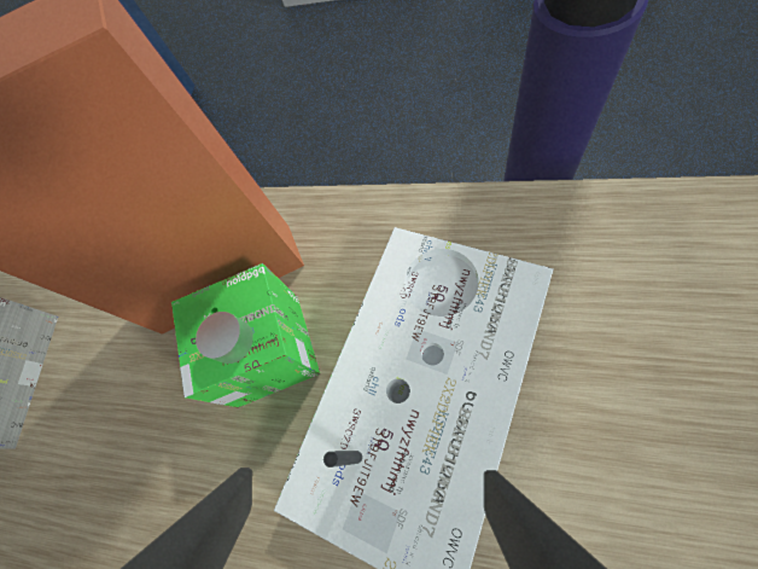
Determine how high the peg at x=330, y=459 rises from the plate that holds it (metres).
around 0.05 m
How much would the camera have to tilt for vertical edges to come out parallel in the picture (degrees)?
around 66 degrees
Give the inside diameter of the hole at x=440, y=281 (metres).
around 0.05 m
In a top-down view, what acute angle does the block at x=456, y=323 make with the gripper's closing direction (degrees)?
around 68 degrees
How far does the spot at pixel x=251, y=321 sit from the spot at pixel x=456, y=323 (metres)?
around 0.12 m
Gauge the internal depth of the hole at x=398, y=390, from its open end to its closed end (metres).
around 0.02 m
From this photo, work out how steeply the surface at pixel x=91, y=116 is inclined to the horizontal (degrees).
around 90 degrees
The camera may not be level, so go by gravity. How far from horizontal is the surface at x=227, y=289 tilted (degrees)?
around 0 degrees
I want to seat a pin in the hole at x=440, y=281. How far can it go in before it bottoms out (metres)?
around 0.01 m
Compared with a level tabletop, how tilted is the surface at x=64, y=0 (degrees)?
around 0 degrees
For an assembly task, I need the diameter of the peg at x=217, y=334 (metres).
around 0.03 m
